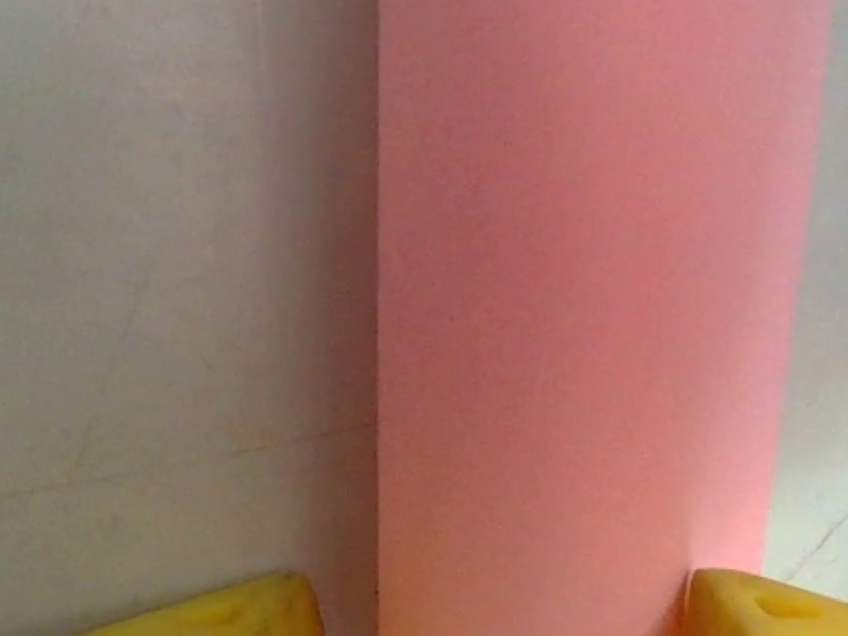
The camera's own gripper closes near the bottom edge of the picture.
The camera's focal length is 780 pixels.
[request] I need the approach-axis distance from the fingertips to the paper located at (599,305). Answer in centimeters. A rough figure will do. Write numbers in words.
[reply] Three centimetres.
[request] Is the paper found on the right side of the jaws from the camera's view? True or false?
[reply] True.
